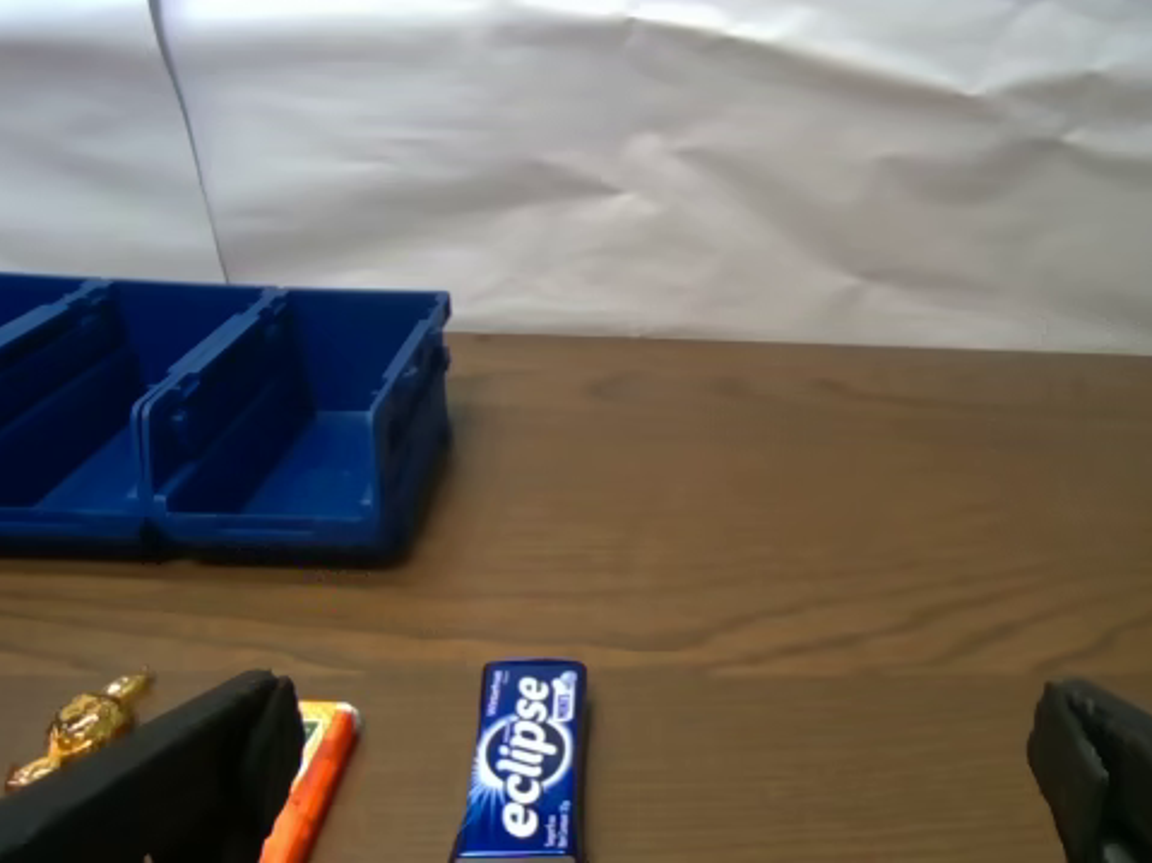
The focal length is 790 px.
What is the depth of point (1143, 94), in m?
0.552
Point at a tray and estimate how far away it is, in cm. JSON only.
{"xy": [174, 419], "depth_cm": 34.5}
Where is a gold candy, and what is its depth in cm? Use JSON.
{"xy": [75, 724], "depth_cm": 27.2}
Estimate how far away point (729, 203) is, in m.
0.570
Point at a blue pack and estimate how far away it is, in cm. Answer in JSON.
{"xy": [520, 756], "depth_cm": 26.2}
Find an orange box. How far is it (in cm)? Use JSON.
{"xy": [321, 768], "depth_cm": 9.2}
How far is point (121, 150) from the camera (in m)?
0.523
